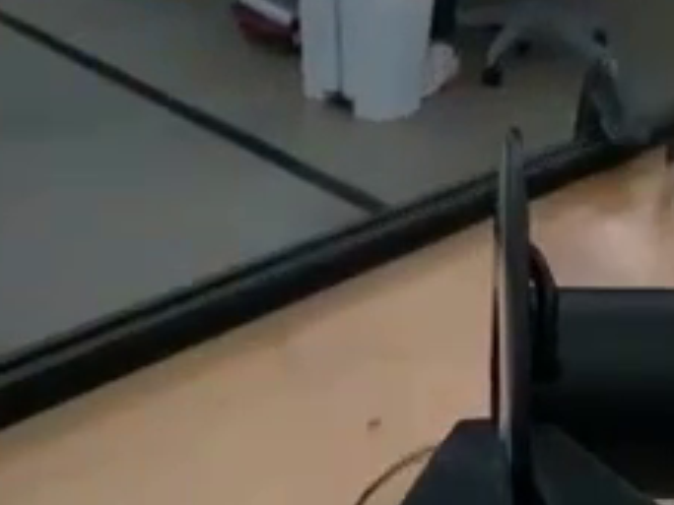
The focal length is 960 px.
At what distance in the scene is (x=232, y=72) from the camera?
3.059 meters

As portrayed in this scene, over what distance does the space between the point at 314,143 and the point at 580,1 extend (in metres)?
1.640

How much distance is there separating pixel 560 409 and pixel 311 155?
2.411m

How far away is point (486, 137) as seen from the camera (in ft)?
8.718

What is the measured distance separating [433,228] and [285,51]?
9.290 feet

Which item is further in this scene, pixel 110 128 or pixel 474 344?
pixel 110 128

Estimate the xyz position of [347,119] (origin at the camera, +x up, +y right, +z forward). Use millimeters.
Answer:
(372, 35, 2740)

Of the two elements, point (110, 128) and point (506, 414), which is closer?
point (506, 414)

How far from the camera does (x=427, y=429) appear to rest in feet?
1.219

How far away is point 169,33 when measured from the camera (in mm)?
3362

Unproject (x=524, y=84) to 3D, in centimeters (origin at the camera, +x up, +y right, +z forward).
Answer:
(53.2, 59.8, 302.7)

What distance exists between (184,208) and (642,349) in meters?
2.136

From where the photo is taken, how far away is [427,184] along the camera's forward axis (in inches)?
93.57

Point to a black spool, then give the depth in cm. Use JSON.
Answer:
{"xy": [669, 370], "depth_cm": 12.6}

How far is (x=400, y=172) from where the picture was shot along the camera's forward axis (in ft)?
7.962

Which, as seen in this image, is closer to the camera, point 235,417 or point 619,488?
point 619,488

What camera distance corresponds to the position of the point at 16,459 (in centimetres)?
35.7

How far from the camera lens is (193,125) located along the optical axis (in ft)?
8.717
